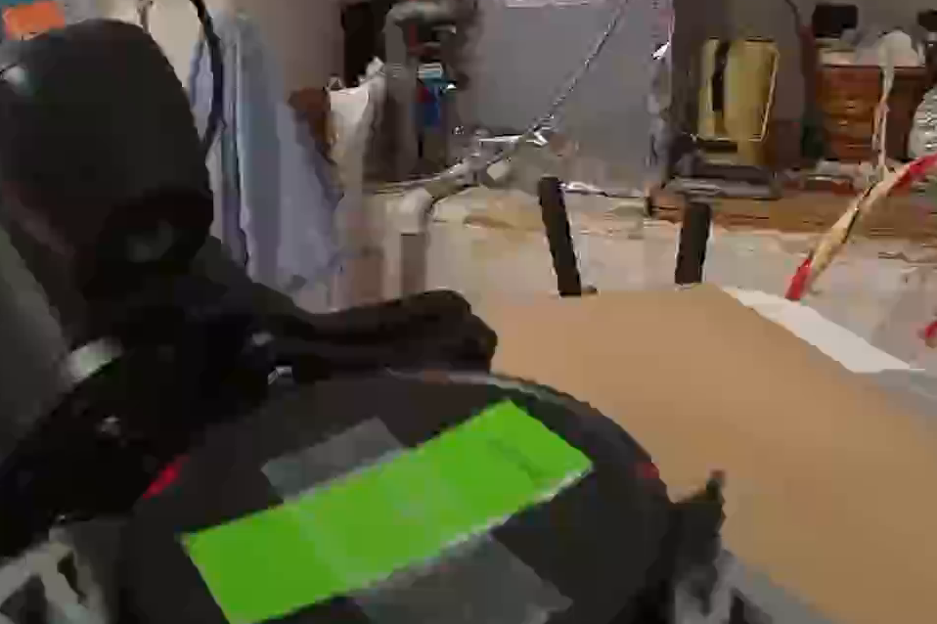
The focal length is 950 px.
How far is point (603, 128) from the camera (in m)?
1.42
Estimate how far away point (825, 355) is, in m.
0.36
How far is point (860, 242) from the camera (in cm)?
112.9
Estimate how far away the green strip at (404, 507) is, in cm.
11.3
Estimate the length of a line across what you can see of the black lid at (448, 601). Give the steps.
Actual span ≈ 5.9 cm
Opposite edges: (119, 595), (661, 605)
Apparent span = sqrt((661 - 119)^2 + (605 - 595)^2) = 542 px
